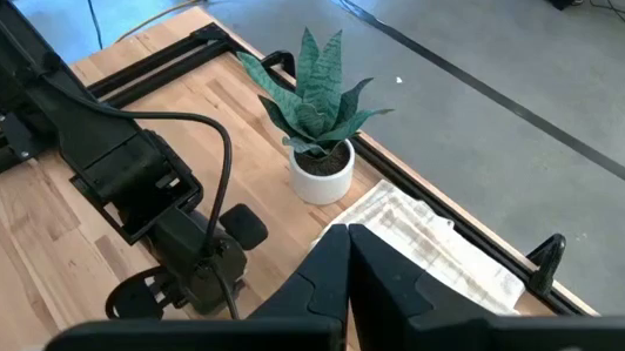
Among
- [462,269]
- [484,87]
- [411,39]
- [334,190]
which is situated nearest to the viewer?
[462,269]

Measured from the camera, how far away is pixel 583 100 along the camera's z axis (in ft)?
6.317

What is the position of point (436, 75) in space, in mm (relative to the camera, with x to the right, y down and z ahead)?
(666, -536, 2044)

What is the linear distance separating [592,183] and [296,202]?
1622 mm

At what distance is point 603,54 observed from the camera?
2.130 meters

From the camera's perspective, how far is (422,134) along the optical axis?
181.3 cm

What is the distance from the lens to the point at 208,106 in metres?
0.728

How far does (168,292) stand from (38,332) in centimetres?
23.1

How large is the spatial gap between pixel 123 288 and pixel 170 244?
13.4cm

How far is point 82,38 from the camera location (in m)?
2.280

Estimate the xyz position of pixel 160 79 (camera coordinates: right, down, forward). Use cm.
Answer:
(-30.0, -19.0, 75.5)

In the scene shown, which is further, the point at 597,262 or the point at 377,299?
the point at 597,262

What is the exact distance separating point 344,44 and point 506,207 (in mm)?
1262

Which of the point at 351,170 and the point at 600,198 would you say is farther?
the point at 600,198

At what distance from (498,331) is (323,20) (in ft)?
8.257

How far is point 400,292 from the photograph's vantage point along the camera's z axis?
0.219 feet

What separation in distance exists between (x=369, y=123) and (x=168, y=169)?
1590 millimetres

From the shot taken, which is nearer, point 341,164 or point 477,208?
point 341,164

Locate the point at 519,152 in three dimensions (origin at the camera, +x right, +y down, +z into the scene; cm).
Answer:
(95.5, -10.8, 174.5)

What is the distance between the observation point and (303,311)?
60mm

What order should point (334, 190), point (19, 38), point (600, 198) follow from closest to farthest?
1. point (19, 38)
2. point (334, 190)
3. point (600, 198)

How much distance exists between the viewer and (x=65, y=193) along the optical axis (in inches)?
24.32

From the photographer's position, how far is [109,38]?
227.6 centimetres
